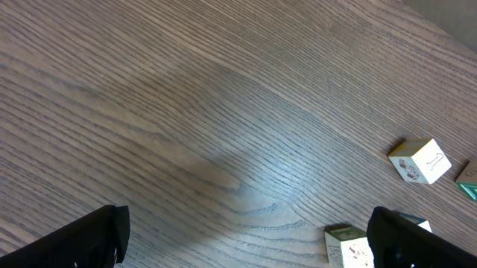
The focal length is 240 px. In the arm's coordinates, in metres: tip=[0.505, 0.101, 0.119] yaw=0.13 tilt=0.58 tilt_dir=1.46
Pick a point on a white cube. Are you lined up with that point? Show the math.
White cube: pixel (418, 158)
Spot straight below the gripper: (217, 187)
Error right in the picture: about 0.175 m
Error up in the picture: about 0.026 m
Picture right, in the arm's axes = (cos(yaw), sin(yaw)) = (cos(0.13), sin(0.13)) = (0.992, 0.130)
Picture up, in the arm's axes = (-sin(yaw), cos(yaw)) = (-0.130, 0.992)
Move = error right * picture right + error up * picture up = 0.175 * (0.992, 0.130) + 0.026 * (-0.130, 0.992) = (0.170, 0.049) m
New position = tip + move = (0.505, 0.101) + (0.170, 0.049) = (0.675, 0.150) m
Distance to move = sqrt(0.170^2 + 0.049^2) = 0.177 m
Lined up (within 0.02 m)? 0.177 >= 0.02, so no
